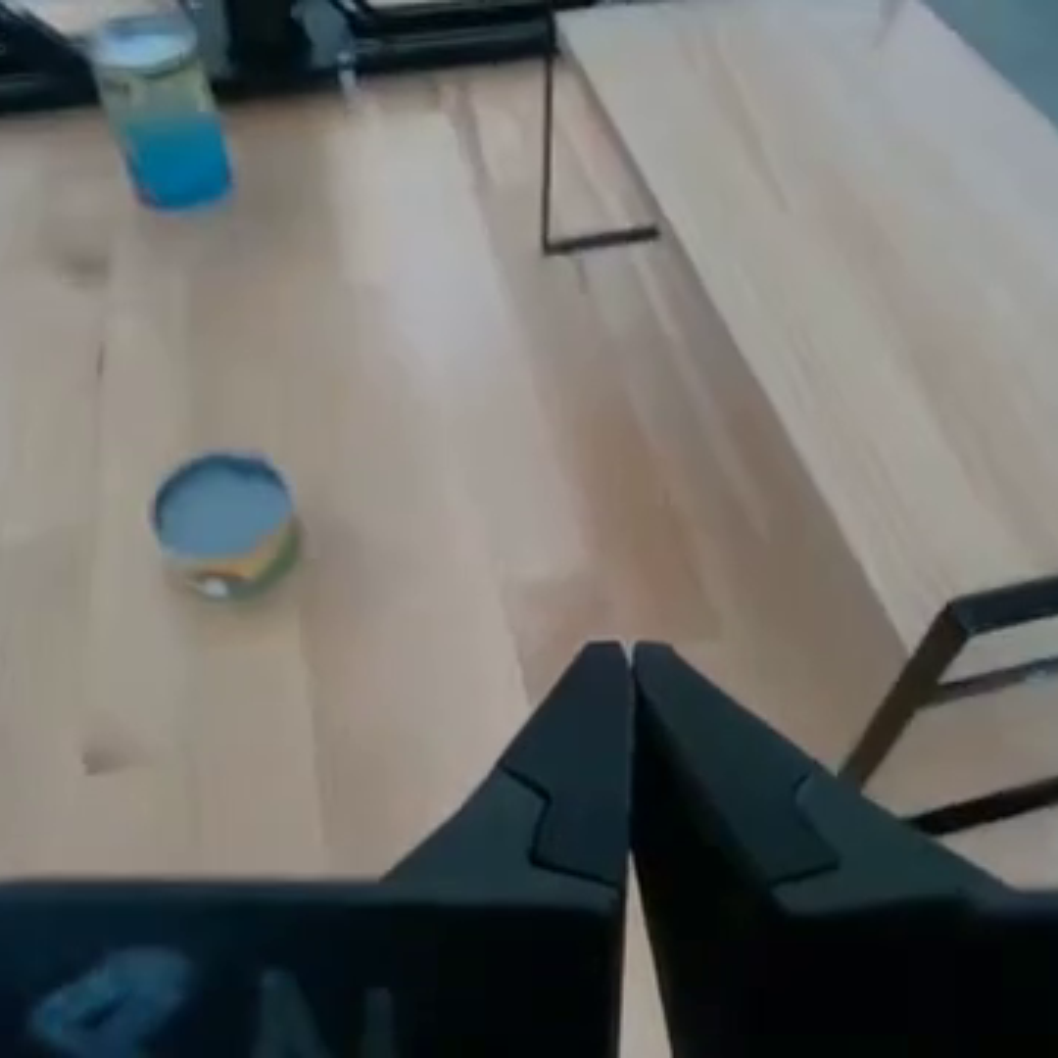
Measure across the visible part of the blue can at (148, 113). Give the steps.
Actual size ≈ 6.2 cm
Endpoints: (113, 123), (210, 97)
Size in pixels = sqrt((210 - 113)^2 + (123 - 97)^2) = 100 px
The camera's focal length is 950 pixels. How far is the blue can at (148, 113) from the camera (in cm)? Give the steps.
Distance = focal length * actual size / size in pixels = 950 * 6.2 / 100 = 58.9 cm
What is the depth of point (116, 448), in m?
0.503
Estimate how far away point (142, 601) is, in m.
0.445
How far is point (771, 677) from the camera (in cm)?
42.5
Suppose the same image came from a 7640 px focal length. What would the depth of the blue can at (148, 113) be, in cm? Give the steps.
Distance = focal length * actual size / size in pixels = 7640 * 6.2 / 100 = 473.7 cm
